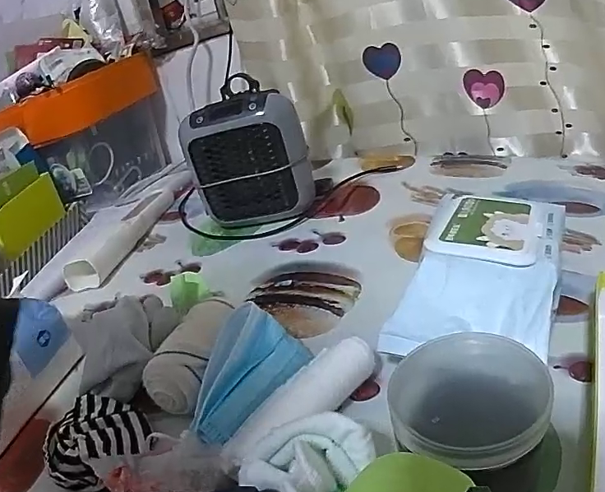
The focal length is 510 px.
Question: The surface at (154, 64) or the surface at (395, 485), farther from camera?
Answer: The surface at (154, 64), by depth.

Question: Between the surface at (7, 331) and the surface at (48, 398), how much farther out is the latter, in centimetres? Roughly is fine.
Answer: Roughly 24 centimeters farther from the camera.

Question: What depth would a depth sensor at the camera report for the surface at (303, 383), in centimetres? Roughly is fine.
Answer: 26 centimeters or so.

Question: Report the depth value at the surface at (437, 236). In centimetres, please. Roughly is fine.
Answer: I'd estimate 28 centimeters.

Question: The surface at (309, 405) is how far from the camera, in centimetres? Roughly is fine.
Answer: Close to 25 centimeters.

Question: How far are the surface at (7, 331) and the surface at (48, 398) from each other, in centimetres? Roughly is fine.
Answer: Approximately 29 centimeters.

